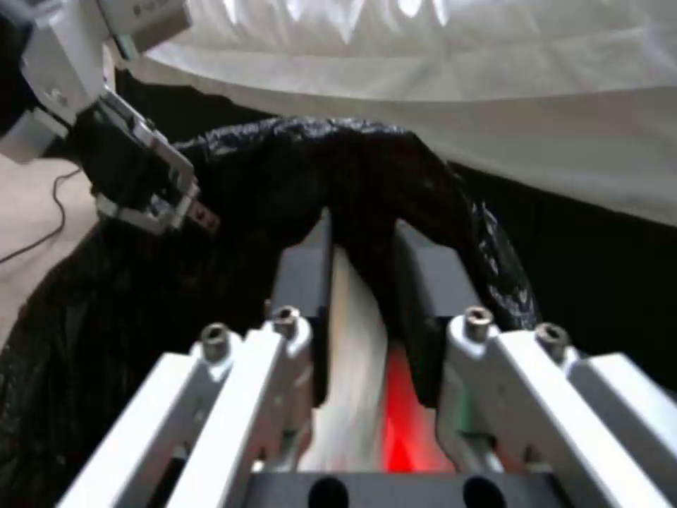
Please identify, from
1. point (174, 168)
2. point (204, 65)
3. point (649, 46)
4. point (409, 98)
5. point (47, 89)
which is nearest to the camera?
point (47, 89)

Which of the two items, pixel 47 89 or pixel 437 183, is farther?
pixel 437 183

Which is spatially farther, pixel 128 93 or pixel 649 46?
pixel 128 93

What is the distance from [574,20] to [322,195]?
0.282 m

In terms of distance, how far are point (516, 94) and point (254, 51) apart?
36.5cm

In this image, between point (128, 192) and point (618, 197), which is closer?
point (128, 192)

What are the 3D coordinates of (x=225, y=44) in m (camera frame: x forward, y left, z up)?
(0.535, 0.179, 0.248)

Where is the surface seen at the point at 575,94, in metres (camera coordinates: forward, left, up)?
(0.328, -0.229, 0.116)

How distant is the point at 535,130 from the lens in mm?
360

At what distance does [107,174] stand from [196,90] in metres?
0.537

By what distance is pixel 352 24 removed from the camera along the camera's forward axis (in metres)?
0.423

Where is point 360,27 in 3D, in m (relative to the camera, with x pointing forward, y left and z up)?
(0.419, -0.026, 0.209)

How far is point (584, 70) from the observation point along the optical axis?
0.319m

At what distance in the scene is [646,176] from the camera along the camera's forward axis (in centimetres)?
33.4

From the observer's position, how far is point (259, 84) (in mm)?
525

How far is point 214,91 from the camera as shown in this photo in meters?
0.589

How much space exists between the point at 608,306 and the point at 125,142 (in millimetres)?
477

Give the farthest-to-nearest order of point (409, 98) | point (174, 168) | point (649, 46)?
point (409, 98), point (649, 46), point (174, 168)

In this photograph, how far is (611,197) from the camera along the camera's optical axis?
361mm

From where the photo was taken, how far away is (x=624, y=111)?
316 millimetres

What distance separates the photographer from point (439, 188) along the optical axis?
0.609ft

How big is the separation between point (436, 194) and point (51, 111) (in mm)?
176

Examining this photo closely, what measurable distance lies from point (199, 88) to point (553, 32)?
0.535m
